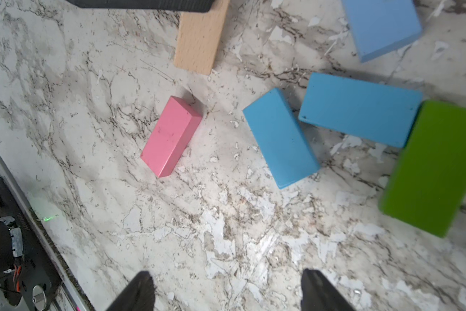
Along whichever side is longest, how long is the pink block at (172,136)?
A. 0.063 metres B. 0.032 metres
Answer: A
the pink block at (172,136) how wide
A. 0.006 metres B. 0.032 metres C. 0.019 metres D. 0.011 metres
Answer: B
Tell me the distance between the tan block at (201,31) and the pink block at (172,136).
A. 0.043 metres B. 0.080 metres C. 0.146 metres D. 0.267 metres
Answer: B
